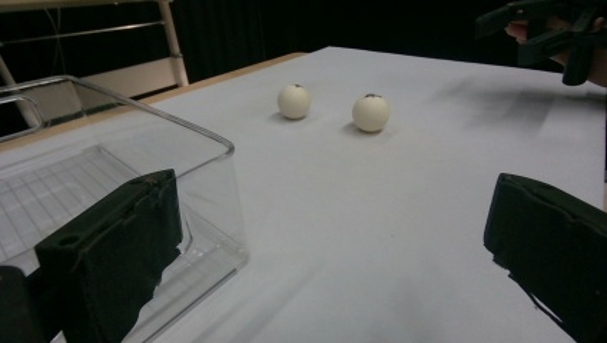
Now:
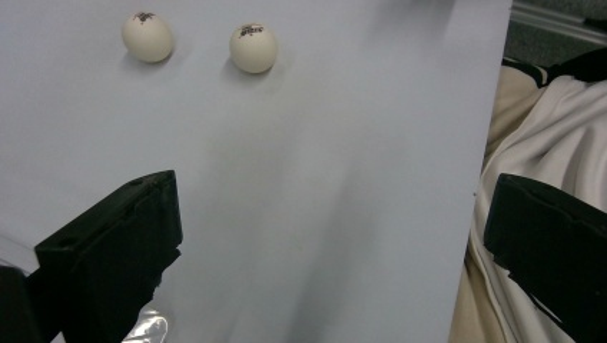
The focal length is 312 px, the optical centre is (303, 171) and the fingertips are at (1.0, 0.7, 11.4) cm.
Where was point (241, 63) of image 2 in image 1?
[358, 120]
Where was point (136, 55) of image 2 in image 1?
[282, 111]
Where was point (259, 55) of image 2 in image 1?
[376, 114]
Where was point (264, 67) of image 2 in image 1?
[376, 127]
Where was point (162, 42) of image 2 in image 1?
[305, 103]
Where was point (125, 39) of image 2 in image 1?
[279, 98]
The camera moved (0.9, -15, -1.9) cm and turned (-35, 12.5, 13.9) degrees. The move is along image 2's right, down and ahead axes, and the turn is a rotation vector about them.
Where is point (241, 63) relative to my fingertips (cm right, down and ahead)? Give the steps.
Same point in image 1: (358, 120)
Lens distortion: small
Corrected for the turn = (358, 120) rotated by (35, -12.5, -13.9) degrees = (247, -138)
Shift in y = -138 - 63 = -201 px
Pixels from centre = -138 - 171 = -309 px
Depth = (focal length * move down - pixels from centre * move ahead) / shift = (312 * (-15) - (-309) * (-1.9)) / (-201) = (-4680 - 587.1) / (-201) = -5267.1 / (-201) = 26.2 cm
Right of the camera ~ -5.3 cm
Down from the camera ~ -9.2 cm
From the fingertips = (right, down, depth) - fingertips = (-5.3, -9.2, 26.2) - (1.0, 0.7, 11.4) = (-6.3, -9.9, 14.8) cm
Is that point where the fingertips would close? no
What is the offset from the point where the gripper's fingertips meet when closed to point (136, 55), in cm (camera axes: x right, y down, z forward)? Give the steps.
Same point in image 1: (282, 111)
Lens distortion: small
Corrected for the turn = (282, 111) rotated by (35, -12.5, -13.9) degrees = (134, -139)
Shift in y = -139 - 55 = -194 px
Pixels from centre = -139 - 171 = -310 px
Depth = (focal length * move down - pixels from centre * move ahead) / shift = (312 * (-15) - (-310) * (-1.9)) / (-194) = (-4680 - 589) / (-194) = -5269 / (-194) = 27.2 cm
Right of the camera ~ -14.7 cm
Down from the camera ~ -10.3 cm
From the fingertips = (right, down, depth) - fingertips = (-14.7, -10.3, 27.2) - (1.0, 0.7, 11.4) = (-15.7, -11.0, 15.8) cm
Is that point where the fingertips would close? no
